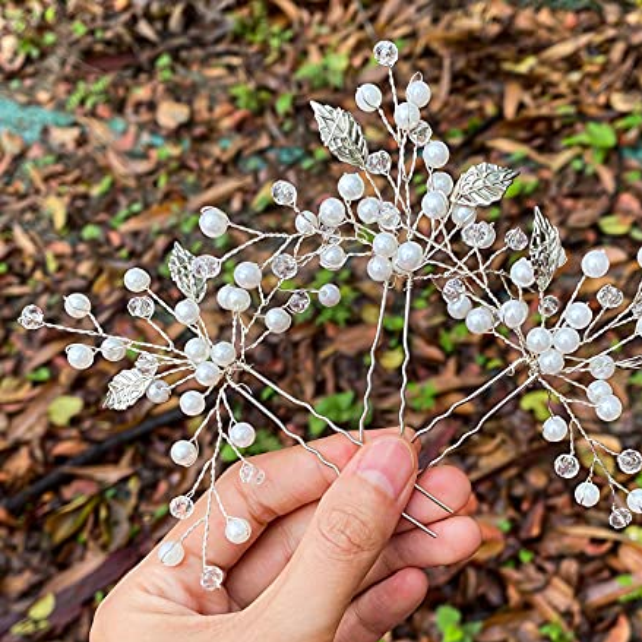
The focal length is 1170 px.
The span of the silver leaf charm at (544, 250) from edge to edge is 1 centimetre.
The scene depth at the silver leaf charm at (544, 250) is 34 centimetres.
